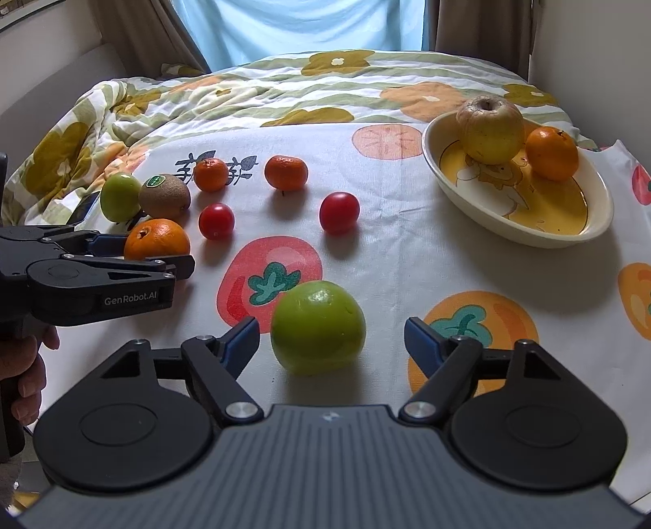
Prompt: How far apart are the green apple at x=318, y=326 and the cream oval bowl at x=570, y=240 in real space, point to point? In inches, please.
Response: Roughly 7.3 in

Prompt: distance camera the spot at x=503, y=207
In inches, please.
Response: Roughly 9.1 in

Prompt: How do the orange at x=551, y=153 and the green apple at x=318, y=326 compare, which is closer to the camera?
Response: The green apple

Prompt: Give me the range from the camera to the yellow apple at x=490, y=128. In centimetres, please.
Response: Roughly 22.6 cm

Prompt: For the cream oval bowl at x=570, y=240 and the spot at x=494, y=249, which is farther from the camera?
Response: The spot at x=494, y=249

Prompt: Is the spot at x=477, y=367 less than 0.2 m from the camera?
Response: Yes

